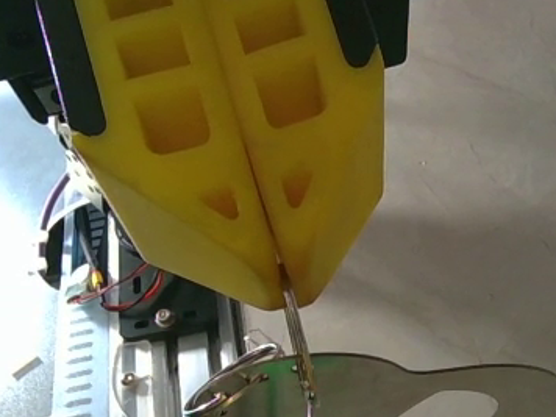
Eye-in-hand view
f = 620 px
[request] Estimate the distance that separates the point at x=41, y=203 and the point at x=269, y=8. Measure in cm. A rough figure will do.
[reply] 48 centimeters
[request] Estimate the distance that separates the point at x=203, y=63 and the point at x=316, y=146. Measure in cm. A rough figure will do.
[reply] 2 centimeters
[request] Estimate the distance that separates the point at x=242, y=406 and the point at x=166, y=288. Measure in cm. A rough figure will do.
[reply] 34 centimeters
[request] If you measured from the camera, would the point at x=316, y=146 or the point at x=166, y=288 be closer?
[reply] the point at x=316, y=146
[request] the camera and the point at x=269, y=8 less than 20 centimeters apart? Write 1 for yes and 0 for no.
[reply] 1
